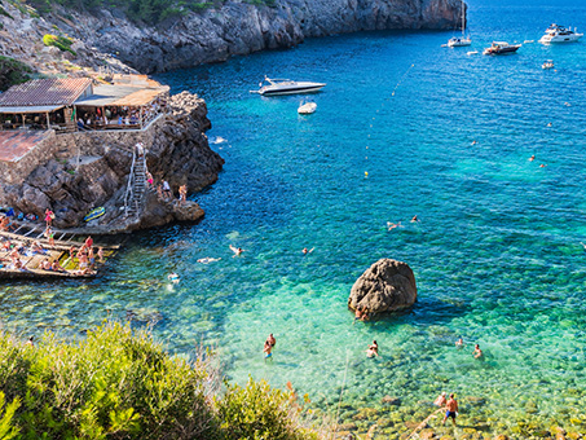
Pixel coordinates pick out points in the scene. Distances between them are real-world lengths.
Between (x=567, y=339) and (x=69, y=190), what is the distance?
33.7 m

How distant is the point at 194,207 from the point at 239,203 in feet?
13.9

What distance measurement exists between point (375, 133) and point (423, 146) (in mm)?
6842

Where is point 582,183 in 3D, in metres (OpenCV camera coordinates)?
(24.54, -3.13, 47.90)

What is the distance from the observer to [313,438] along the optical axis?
51.0 ft

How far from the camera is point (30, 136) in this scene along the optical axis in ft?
147

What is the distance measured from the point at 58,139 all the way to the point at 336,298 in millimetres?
24635

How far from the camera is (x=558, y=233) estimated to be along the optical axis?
3909 centimetres

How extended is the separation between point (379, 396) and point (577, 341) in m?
10.6

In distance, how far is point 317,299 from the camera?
3359 centimetres

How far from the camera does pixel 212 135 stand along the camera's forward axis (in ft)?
218

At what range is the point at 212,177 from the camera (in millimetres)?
52425

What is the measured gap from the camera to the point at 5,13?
6837 centimetres

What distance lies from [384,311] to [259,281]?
829 centimetres

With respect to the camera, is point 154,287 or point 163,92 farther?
point 163,92

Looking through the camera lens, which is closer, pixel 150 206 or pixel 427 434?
pixel 427 434

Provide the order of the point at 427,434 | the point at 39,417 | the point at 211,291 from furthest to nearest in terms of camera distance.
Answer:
the point at 211,291 → the point at 427,434 → the point at 39,417

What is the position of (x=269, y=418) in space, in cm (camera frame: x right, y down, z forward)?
(-54, 500, 1526)

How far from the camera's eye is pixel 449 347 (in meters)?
28.5

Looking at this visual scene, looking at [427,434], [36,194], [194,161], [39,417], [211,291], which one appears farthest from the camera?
[194,161]

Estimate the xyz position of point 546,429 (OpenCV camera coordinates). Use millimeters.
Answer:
(10140, 8373, 22830)

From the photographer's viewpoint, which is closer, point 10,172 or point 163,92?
point 10,172

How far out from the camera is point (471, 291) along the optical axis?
33.1m
